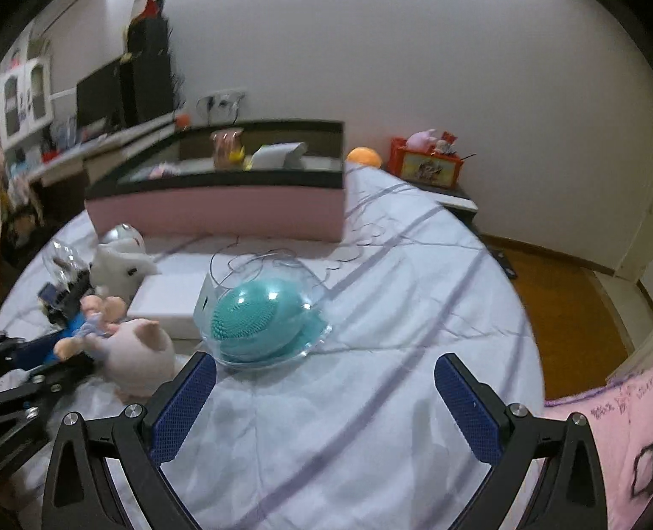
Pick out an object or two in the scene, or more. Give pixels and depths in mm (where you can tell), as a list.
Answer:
- pink doll (133, 351): 90 mm
- clear shell (263, 324)
- red toy crate (431, 164): 1042 mm
- white flat box (167, 299): 131 mm

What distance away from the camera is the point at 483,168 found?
1.202 metres

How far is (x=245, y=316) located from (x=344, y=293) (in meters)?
0.070

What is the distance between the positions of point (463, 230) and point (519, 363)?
15.0 centimetres

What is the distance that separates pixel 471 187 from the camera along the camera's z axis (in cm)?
128.7

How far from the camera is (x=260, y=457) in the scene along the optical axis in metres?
0.088

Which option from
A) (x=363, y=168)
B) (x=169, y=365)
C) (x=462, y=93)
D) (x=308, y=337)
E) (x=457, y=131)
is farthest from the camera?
(x=457, y=131)

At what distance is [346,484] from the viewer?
80 mm

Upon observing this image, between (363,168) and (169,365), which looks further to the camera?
(363,168)

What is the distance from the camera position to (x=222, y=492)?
72 millimetres

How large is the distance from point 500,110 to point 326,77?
35.83 inches

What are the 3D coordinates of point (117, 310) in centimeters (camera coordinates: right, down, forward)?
(-11.2, 2.3, 10.6)

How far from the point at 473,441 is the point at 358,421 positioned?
0.180 feet

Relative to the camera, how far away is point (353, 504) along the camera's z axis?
0.238ft

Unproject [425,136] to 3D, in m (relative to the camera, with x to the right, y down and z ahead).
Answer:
(0.439, -0.577, 1.007)

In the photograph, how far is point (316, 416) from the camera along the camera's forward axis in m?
0.105

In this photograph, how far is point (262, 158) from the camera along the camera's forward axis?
0.780ft

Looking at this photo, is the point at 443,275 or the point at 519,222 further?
the point at 519,222
